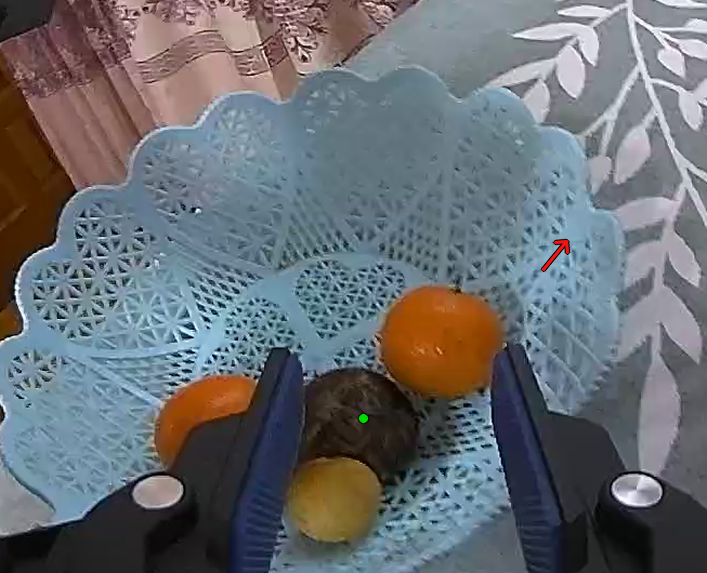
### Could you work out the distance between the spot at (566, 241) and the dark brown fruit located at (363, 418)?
About 9 centimeters.

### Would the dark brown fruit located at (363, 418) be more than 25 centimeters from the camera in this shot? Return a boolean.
false

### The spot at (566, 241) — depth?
21 centimeters, roughly.

